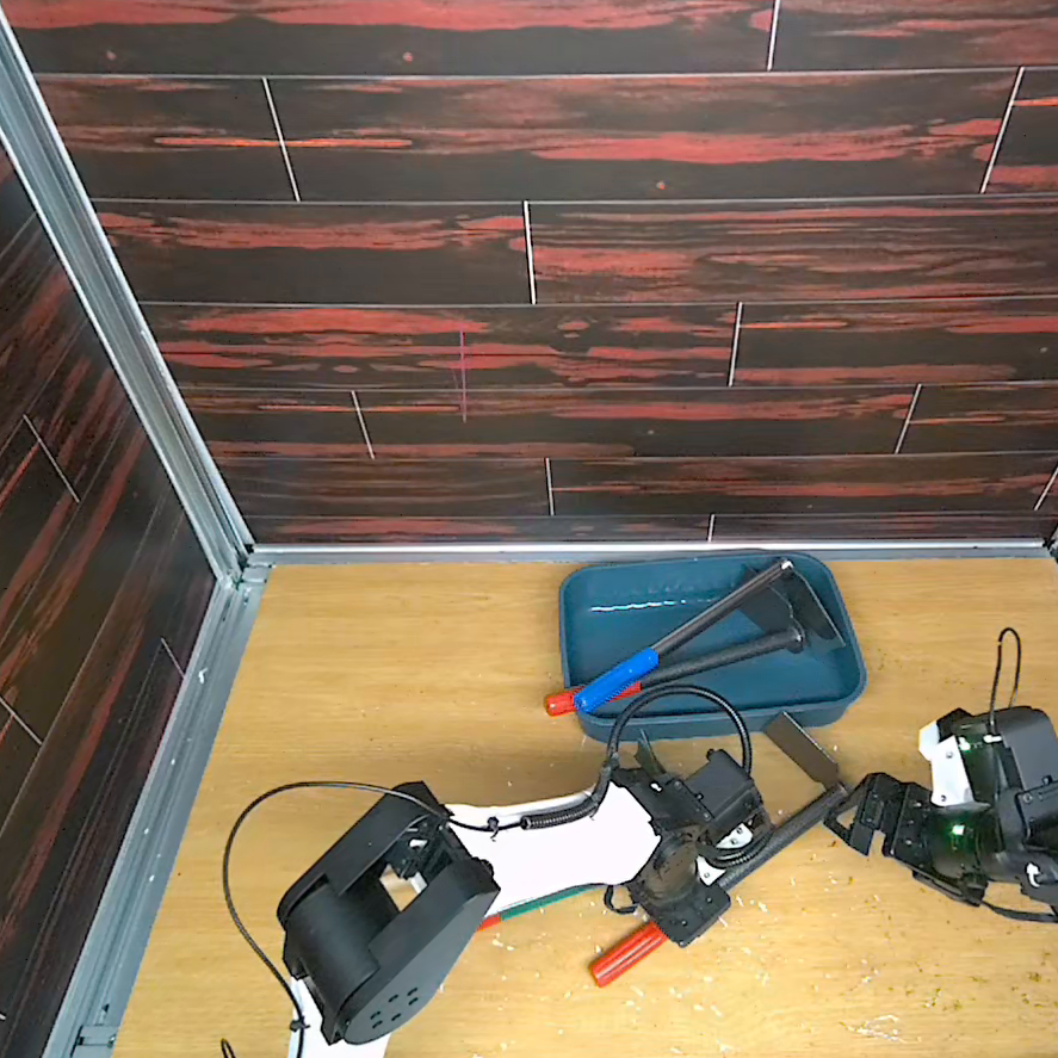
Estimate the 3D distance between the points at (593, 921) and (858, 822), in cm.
32.0
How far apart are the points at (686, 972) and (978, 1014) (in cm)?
28.4
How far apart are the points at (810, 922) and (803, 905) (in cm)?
1.9
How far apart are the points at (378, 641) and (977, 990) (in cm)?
80.2
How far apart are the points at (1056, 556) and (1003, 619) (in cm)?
17.5
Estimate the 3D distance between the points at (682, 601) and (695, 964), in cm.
47.9
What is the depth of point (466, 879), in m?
0.490
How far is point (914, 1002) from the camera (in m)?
0.850
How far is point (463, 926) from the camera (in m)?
0.481
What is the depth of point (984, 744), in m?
0.619
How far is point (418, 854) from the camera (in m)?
0.541
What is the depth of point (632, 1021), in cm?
83.8
